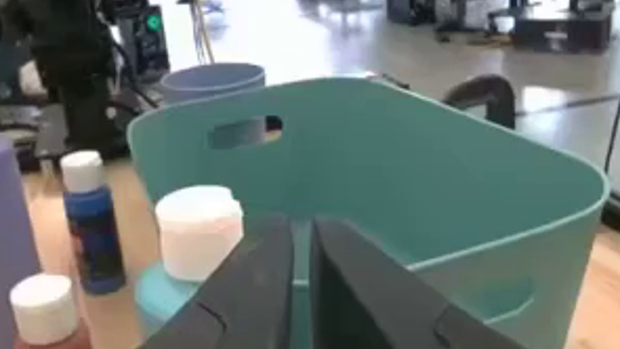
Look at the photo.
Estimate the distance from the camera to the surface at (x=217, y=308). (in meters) 0.073
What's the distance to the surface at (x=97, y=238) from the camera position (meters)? 0.460
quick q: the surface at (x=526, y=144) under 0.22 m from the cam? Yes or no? No.
